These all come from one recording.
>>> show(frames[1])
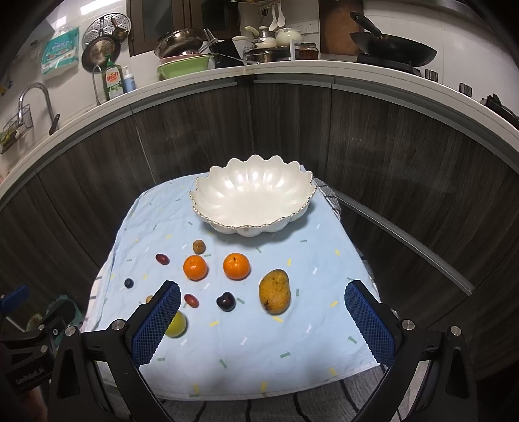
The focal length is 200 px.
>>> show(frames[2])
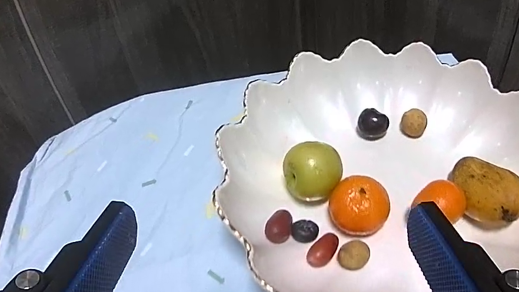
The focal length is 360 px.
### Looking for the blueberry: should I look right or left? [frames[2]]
right

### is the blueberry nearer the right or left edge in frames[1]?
left

